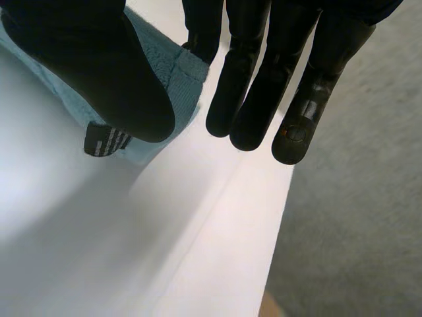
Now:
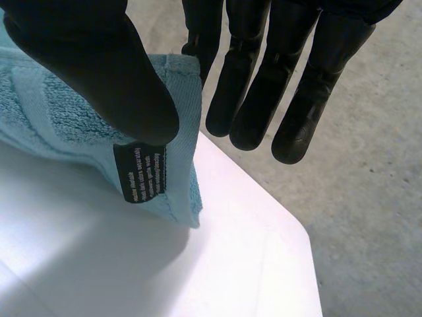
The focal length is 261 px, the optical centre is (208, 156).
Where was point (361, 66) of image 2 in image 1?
out of view
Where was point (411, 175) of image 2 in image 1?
[404, 98]
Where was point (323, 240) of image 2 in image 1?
[312, 148]
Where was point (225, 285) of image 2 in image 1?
[212, 157]
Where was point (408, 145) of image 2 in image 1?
[410, 69]
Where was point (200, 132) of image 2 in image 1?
hidden
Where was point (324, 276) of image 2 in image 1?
[308, 178]
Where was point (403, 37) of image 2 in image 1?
out of view
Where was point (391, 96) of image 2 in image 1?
[409, 14]
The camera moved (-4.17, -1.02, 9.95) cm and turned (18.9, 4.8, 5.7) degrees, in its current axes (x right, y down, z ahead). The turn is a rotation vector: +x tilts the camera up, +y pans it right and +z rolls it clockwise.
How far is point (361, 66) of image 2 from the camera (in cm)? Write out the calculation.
Same point in image 1: out of view, so can't triangulate
Estimated depth: about 55.9 cm
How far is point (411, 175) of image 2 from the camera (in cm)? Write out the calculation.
Same point in image 1: (404, 98)
Lens distortion: small
Without the rotation = (404, 98) rotated by (-18.9, -4.8, -5.7) degrees = (365, 169)
Parallax in x = 365 - 411 = -46 px
Pixels from centre = 365 - 208 = 157 px
Depth = (focal length * move right - pixels from centre * move ahead) / parallax = (261 * (-4.17) - 157 * 9.95) / (-46) = (-1088.37 - 1562.15) / (-46) = -2650.52 / (-46) = 57.6 cm
